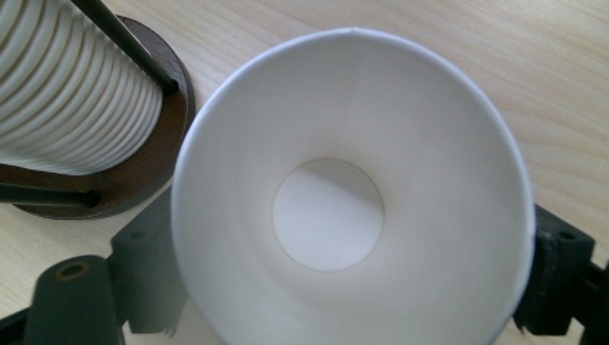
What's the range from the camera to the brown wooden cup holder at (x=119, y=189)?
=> 0.145 metres
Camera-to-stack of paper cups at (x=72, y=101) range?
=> 0.102 metres
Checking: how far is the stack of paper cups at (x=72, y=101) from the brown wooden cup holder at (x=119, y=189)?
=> 0.054 metres
